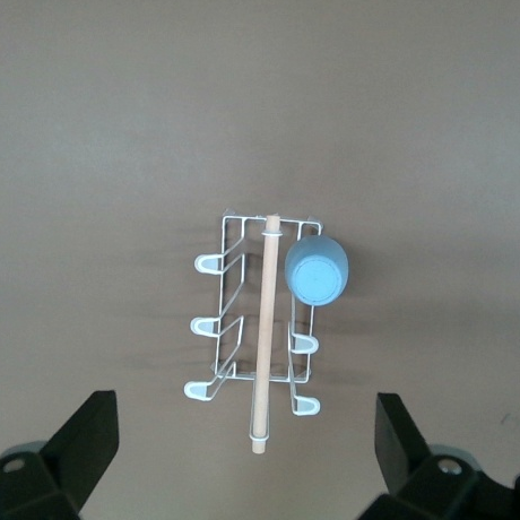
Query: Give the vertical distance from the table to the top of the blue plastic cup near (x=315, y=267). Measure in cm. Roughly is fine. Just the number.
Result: 16
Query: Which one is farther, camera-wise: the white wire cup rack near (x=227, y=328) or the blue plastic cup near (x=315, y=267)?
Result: white wire cup rack
